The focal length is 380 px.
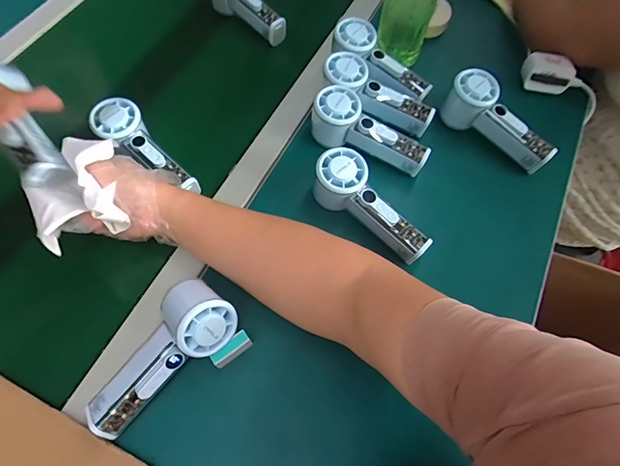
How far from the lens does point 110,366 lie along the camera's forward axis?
0.39 metres

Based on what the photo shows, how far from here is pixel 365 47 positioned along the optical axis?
0.50 meters

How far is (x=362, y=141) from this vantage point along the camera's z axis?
0.47 m

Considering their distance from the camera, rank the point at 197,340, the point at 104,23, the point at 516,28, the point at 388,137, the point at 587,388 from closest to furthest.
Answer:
the point at 587,388 < the point at 197,340 < the point at 388,137 < the point at 516,28 < the point at 104,23

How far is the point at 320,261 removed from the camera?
0.35 meters

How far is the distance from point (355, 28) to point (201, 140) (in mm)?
388

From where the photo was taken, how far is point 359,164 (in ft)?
1.38

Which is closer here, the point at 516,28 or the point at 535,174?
the point at 535,174

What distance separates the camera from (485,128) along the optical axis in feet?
1.62

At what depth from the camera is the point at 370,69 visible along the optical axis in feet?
1.67

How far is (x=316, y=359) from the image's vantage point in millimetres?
388

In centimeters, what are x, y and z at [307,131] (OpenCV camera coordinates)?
(-0.3, -13.2, 49.7)

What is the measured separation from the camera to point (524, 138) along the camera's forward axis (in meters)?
0.47

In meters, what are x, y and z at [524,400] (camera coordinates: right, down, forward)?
(0.122, 0.096, 0.218)

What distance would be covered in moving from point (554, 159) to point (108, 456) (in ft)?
1.90

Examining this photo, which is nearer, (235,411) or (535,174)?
(235,411)

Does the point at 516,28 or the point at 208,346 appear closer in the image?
the point at 208,346

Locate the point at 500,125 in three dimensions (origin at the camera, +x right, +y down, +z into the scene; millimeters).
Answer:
(239, -134, 478)

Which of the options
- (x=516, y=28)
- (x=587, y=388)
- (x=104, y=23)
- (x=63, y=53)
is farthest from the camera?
(x=63, y=53)

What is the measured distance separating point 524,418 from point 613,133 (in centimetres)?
65.1

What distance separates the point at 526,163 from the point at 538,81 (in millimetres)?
144

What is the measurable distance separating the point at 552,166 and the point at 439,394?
0.36 m

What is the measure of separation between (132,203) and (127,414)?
0.648ft
